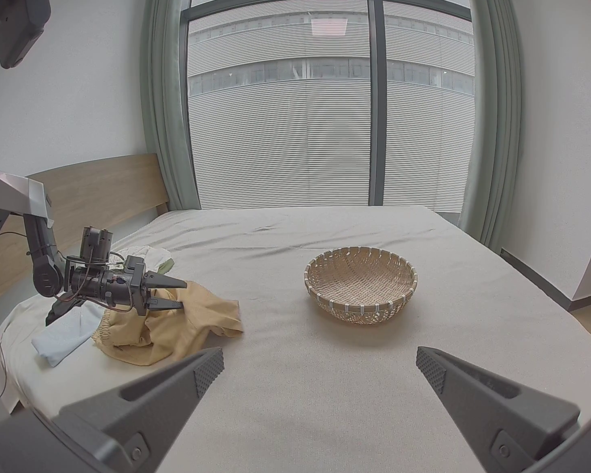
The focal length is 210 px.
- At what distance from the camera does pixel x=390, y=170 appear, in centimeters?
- ~130.7 cm
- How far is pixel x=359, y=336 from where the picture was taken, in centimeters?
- ~38.3 cm
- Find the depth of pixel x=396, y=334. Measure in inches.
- ~14.5 in
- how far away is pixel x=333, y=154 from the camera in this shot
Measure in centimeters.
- ~141.5 cm
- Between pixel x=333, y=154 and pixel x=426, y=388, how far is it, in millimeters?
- ~1432 mm
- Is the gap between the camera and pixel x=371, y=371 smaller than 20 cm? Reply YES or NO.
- NO
